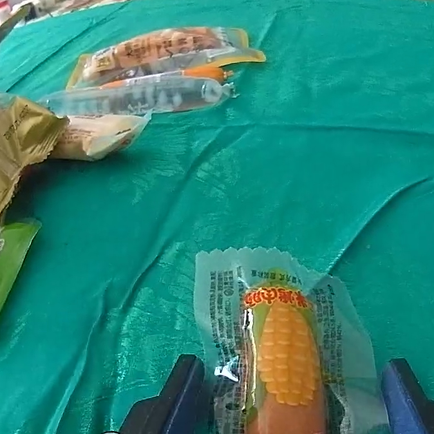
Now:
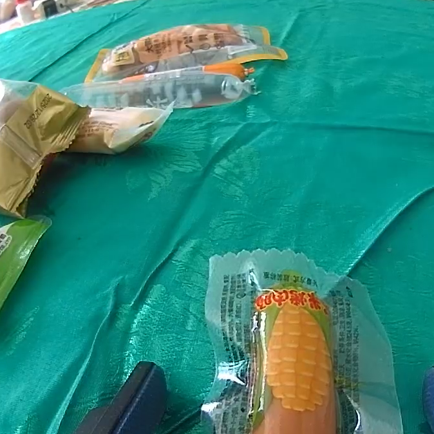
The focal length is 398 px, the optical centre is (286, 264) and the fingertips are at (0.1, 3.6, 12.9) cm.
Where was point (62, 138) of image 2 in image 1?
[40, 149]
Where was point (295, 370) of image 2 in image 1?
[287, 366]
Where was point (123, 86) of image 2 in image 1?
[104, 92]
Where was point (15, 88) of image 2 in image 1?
out of view
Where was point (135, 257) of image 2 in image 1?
[122, 260]
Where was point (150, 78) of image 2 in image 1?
[131, 84]
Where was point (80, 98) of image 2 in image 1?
[60, 106]
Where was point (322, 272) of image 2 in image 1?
[305, 270]
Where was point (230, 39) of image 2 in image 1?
[209, 42]
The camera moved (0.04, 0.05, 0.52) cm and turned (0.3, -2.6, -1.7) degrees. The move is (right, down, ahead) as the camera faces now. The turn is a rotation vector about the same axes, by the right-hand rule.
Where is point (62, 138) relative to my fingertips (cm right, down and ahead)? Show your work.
Same point in image 1: (40, 149)
Lens distortion: too large to triangulate
Estimated depth ≈ 17.4 cm
Right of the camera ≈ -11.5 cm
Down from the camera ≈ -6.4 cm
From the fingertips = (right, down, depth) - fingertips = (-11.5, -6.4, 17.4) - (0.1, 3.6, 12.9) = (-11.6, -10.0, 4.5) cm
Between the fingers? no
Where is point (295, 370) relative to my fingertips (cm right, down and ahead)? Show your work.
Same point in image 1: (287, 366)
Lens distortion: small
Corrected for the turn = (287, 366) rotated by (-0.3, 2.6, 1.7) degrees = (302, 369)
Disparity in x = 302 - 295 = 7 px, too small to triangulate
Estimated depth ≈ 10.2 cm
Right of the camera = (x - centre x) · depth / focal length = (295 - 286) · 10.2 / 398 = 0.2 cm
Down from the camera = (y - centre y) · depth / focal length = (370 - 264) · 10.2 / 398 = 2.7 cm
From the fingertips = (right, down, depth) - fingertips = (0.2, 2.7, 10.2) - (0.1, 3.6, 12.9) = (0.1, -0.9, -2.7) cm
Between the fingers? maybe
